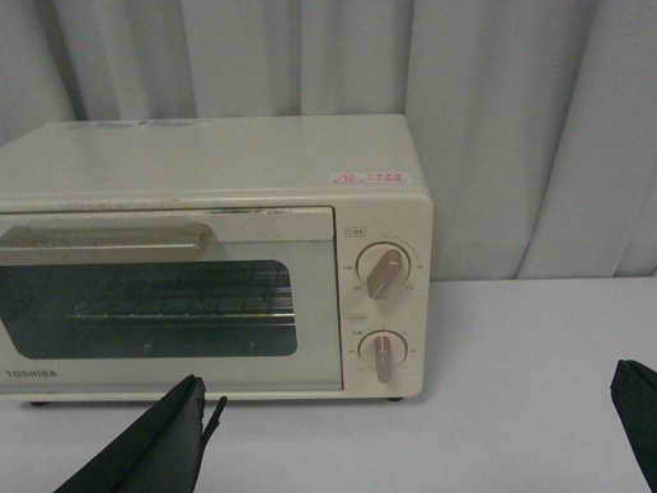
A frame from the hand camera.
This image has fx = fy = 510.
In camera coordinates, the red-and-white sticker located at (370, 181) has a depth of 33.7 centimeters.
Measured from the camera, the surface at (311, 385) is 40.0 centimeters away.
distance from the red-and-white sticker located at (370, 181) to the surface at (586, 319) is roughly 33.0 centimeters
